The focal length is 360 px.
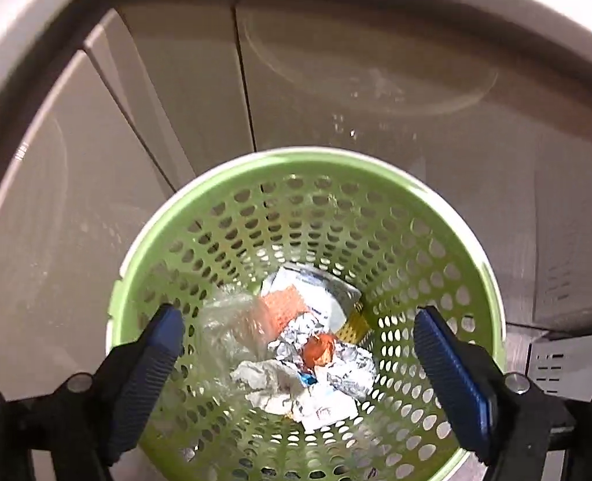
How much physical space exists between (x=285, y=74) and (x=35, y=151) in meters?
0.160

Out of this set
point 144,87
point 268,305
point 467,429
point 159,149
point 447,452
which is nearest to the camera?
point 467,429

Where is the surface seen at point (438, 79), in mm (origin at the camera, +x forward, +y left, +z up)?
(180, -83, 92)

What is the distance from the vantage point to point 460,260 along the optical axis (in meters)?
0.236

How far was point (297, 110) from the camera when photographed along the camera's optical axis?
0.827ft

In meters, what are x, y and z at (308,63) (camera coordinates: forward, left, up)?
(0.201, -0.007, 0.109)

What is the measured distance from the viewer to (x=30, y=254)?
154mm

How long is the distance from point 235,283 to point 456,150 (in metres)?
0.272

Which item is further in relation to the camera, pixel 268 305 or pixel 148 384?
pixel 268 305

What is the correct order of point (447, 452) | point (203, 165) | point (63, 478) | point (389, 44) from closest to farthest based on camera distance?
point (63, 478)
point (389, 44)
point (447, 452)
point (203, 165)

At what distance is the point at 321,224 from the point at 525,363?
92.4 cm

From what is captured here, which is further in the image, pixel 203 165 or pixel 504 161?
pixel 203 165

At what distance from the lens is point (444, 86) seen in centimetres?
18.5

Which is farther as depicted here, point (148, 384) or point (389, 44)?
point (389, 44)

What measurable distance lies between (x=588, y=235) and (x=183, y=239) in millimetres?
413

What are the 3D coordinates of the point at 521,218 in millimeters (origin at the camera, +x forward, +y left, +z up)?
(317, -234, 20)

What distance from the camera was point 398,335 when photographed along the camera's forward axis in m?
0.381

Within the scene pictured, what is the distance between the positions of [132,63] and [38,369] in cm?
21.1

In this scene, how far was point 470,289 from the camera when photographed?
0.235 metres

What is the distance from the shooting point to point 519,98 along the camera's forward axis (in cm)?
16.7

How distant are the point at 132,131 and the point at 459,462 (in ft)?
1.082

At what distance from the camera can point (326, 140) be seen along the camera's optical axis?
283 millimetres

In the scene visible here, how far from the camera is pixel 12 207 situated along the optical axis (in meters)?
0.134
